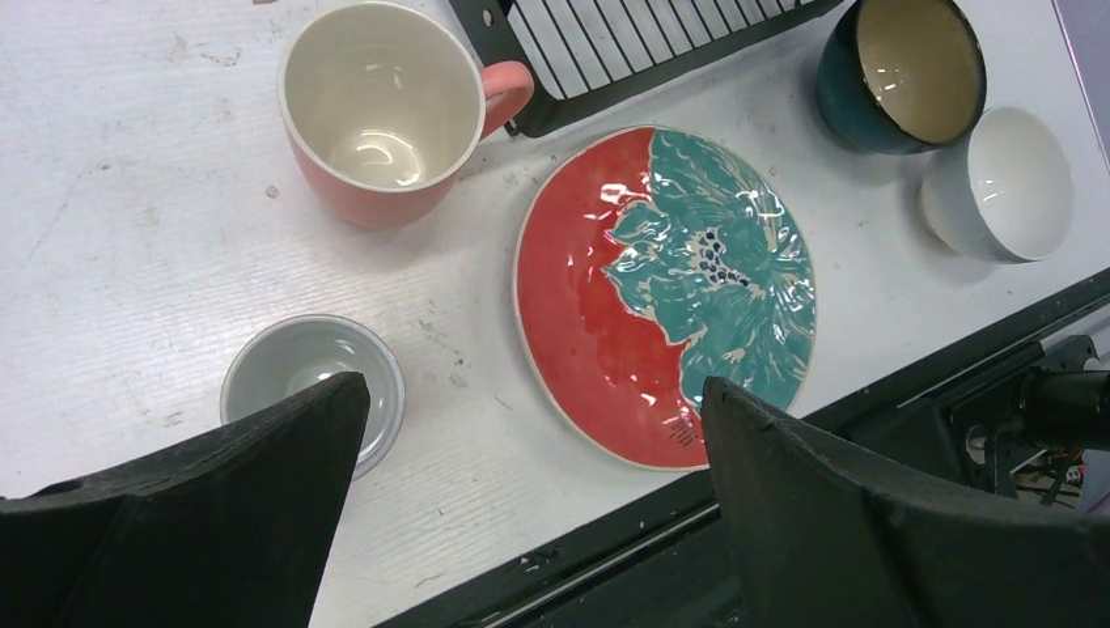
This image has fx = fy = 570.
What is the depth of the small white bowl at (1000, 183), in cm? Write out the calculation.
Real size ≈ 11.8 cm
Edges: (944, 244), (1062, 147)
Size in pixels = √((1062 − 944)² + (244 − 147)²) = 153 px
Distance = focal length × real size ÷ size in pixels = 570 × 11.8 ÷ 153 = 44.0 cm
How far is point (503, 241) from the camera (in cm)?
34.7
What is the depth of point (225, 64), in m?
0.305
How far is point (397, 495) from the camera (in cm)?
31.2
